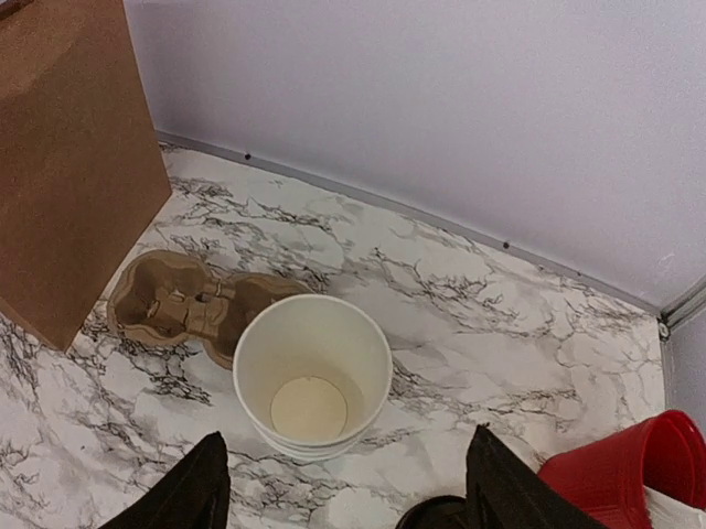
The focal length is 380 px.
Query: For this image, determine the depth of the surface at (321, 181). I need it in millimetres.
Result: Looks like 533 millimetres.
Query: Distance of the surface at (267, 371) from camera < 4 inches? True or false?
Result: False.
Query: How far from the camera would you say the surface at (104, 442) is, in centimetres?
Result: Roughly 28.7 centimetres from the viewpoint.
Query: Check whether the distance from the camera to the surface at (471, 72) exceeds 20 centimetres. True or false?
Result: True.
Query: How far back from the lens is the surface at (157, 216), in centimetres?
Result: 45.9 centimetres from the camera.
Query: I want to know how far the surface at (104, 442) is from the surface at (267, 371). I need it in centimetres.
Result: About 20.5 centimetres apart.
